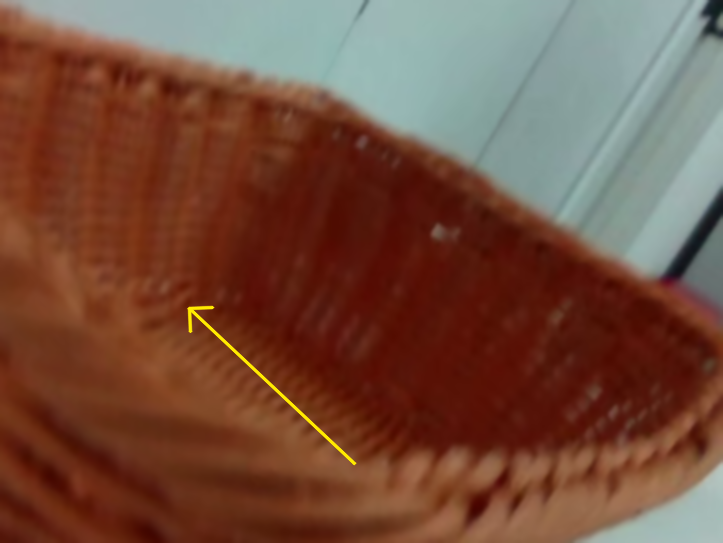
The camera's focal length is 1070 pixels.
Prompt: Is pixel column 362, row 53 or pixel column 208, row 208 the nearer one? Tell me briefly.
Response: Pixel column 208, row 208, by the look of it.

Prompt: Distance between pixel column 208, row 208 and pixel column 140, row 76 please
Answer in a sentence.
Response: My estimate is 8.2 centimetres.

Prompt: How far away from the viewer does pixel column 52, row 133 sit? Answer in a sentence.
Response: It's about 36.0 centimetres away.

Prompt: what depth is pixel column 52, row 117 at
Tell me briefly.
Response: Approximately 35.7 centimetres.

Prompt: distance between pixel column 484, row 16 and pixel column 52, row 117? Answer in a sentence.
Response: I'd say 51.5 centimetres.

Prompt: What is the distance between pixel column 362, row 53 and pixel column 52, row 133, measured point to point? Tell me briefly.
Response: About 37.6 centimetres apart.

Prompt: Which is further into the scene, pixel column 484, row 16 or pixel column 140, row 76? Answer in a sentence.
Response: It would be pixel column 484, row 16.

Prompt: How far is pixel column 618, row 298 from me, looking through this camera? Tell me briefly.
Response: Around 40.8 centimetres.

